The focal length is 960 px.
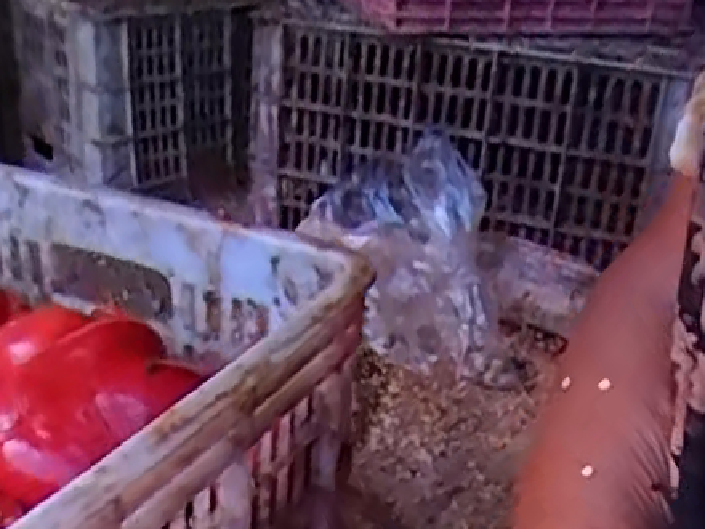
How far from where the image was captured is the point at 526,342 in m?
1.008

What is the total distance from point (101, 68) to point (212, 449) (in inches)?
35.93

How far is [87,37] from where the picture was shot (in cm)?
117.3

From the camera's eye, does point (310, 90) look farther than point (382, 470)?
Yes

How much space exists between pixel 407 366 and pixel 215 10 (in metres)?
0.614

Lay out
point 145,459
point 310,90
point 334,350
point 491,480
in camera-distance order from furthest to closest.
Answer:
point 310,90
point 491,480
point 334,350
point 145,459

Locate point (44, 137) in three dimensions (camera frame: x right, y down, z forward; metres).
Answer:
(-0.452, -0.187, 1.400)

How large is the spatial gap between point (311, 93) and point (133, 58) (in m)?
0.267

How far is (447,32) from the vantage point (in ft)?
3.194

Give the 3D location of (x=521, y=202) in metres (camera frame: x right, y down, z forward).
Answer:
(0.173, -0.063, 0.992)

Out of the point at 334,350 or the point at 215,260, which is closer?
the point at 334,350

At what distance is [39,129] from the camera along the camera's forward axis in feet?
4.519

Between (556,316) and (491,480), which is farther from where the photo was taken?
(556,316)

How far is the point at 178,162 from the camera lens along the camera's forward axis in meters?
1.324

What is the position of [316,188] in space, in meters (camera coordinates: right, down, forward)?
(-0.041, -0.087, 1.097)

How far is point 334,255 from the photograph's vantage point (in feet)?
1.610

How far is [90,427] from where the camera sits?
41.2cm

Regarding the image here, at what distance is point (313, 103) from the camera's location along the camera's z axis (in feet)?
3.525

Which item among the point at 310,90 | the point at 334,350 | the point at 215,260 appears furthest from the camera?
the point at 310,90

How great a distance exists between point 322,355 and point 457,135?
0.597 meters

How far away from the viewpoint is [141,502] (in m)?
0.325

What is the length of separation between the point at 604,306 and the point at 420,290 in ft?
1.921

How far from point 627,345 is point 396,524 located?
422 mm
